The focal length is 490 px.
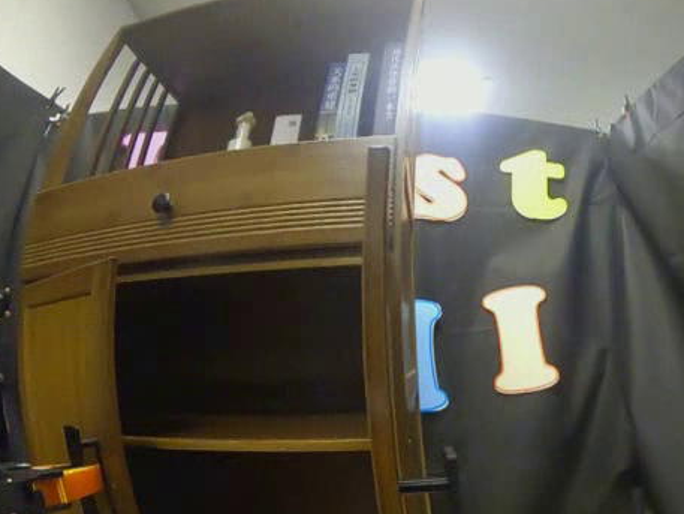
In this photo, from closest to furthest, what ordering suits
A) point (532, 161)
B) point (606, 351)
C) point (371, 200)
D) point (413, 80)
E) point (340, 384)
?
point (371, 200) → point (413, 80) → point (340, 384) → point (606, 351) → point (532, 161)

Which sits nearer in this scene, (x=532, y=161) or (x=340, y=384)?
(x=340, y=384)

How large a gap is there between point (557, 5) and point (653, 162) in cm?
127.5

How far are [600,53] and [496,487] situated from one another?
1.987 m

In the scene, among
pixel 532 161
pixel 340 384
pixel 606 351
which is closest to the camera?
pixel 340 384

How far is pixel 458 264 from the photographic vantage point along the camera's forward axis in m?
1.309

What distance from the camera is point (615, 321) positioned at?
3.671 feet

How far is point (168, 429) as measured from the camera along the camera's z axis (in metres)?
0.607

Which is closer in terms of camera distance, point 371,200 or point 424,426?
point 371,200

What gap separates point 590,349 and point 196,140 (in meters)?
1.174

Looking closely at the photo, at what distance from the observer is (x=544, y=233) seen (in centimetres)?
131.5

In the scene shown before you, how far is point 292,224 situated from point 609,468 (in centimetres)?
110.6

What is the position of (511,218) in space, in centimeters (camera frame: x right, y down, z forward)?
(48.4, -13.7, 134.6)

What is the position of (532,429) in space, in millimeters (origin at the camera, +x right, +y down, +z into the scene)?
(490, 522, 1130)

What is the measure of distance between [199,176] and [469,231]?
0.920 m

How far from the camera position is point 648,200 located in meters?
1.033

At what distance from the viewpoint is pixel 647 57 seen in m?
1.674

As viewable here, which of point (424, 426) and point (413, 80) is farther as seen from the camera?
point (424, 426)

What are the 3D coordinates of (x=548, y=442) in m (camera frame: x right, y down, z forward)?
(0.532, 0.565, 1.108)

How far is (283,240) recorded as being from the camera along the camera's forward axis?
544 millimetres

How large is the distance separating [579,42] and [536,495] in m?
2.046

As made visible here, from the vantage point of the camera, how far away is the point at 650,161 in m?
1.042

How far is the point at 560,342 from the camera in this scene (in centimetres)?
118.7
